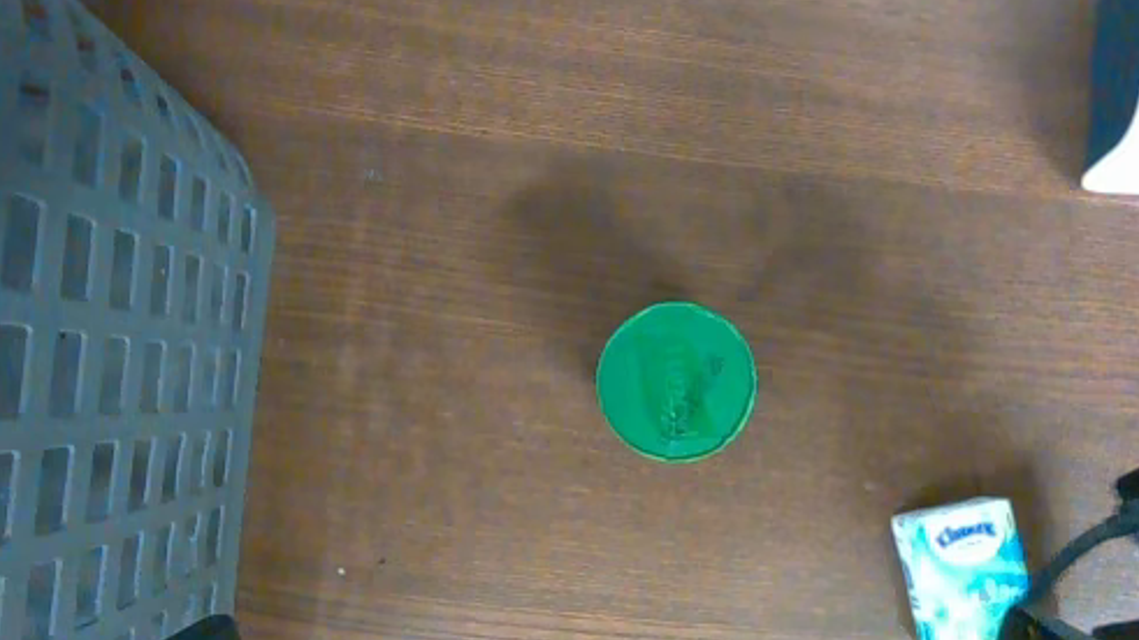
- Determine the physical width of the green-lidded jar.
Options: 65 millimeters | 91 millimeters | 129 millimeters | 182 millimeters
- 65 millimeters
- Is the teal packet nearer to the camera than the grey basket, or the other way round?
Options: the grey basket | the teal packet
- the grey basket
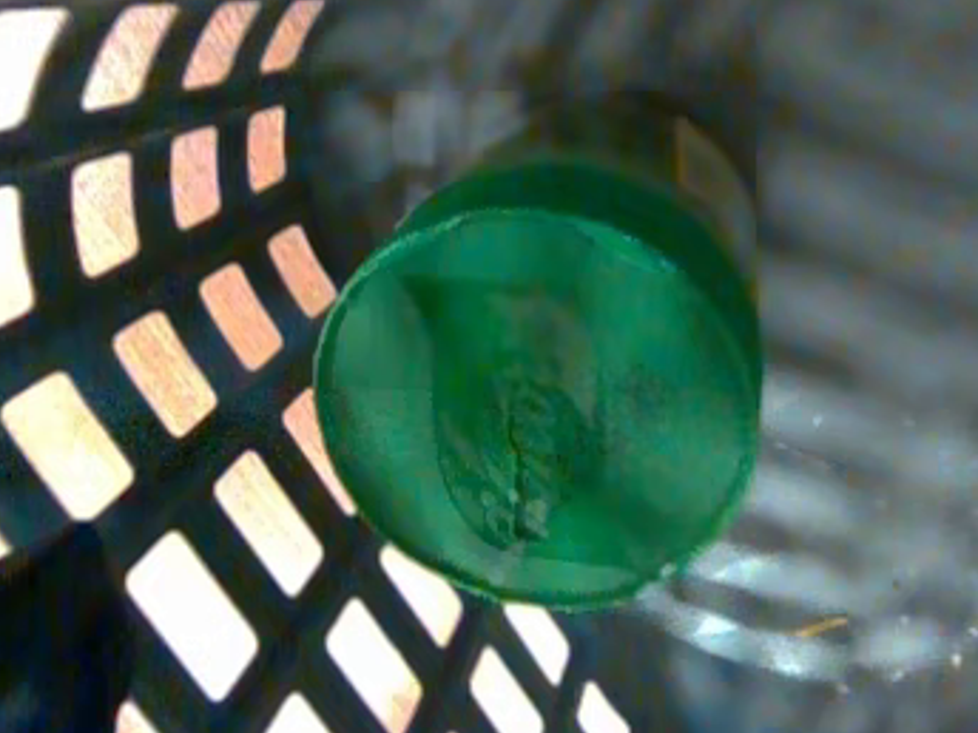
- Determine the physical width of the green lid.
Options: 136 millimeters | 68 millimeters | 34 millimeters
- 68 millimeters
